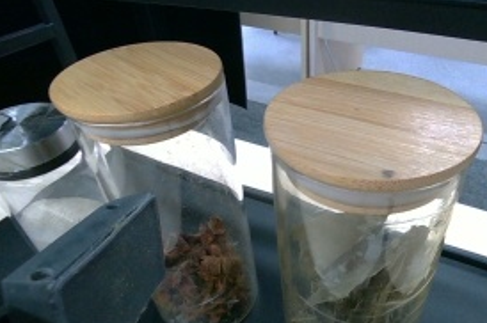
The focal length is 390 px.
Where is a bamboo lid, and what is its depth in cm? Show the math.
Position in the image: (374, 128)
Endpoints: (264, 125), (483, 138)
Size in the image = √((483 - 264)² + (138 - 125)²) = 219 px
Physical size ≈ 6.4 cm
Depth = focal length · physical size / size in the image = 390 · 6.4 / 219 = 11.4 cm
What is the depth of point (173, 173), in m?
0.16
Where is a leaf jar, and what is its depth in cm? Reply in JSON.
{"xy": [372, 235], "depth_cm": 11.7}
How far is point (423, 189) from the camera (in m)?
0.10
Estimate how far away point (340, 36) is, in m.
1.52
